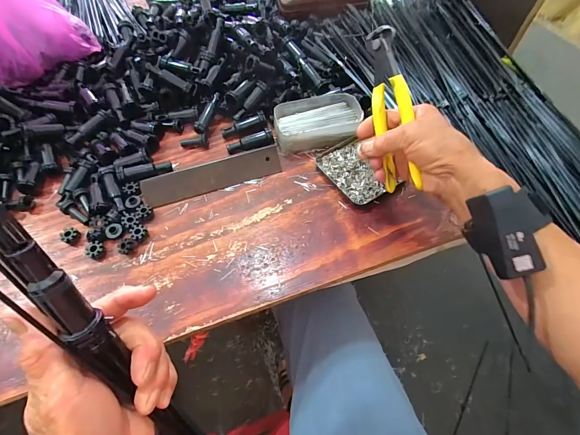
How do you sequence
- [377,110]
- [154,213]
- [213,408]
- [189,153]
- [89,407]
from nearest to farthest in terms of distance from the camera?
1. [89,407]
2. [377,110]
3. [154,213]
4. [189,153]
5. [213,408]

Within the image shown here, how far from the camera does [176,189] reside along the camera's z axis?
396 millimetres

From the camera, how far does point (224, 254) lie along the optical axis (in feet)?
1.197

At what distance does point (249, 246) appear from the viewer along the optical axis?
1.214 feet

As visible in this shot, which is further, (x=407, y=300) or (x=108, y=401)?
(x=407, y=300)

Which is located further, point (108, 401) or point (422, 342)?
point (422, 342)

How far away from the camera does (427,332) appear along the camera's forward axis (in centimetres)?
99.3

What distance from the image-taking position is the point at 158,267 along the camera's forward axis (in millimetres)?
359

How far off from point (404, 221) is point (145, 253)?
1.012ft

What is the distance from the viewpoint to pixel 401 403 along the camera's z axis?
414mm

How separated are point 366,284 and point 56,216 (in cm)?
94.0

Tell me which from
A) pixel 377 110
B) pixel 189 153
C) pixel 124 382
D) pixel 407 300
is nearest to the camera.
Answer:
pixel 124 382

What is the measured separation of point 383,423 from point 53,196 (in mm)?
503

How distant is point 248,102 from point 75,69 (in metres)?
0.277

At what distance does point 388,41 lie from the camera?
318 mm

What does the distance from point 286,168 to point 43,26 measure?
0.391 m

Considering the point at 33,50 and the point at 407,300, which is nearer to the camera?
the point at 33,50

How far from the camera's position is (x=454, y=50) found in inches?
18.49

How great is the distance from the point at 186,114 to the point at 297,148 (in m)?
0.168

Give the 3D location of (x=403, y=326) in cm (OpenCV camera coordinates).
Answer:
(36.4, 35.0, 101.8)

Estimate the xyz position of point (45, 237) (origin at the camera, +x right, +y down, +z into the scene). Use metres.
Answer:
(-0.287, 0.023, 0.372)

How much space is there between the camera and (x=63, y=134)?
1.410ft

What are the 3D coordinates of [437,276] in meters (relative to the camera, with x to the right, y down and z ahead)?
(0.458, 0.185, 0.987)
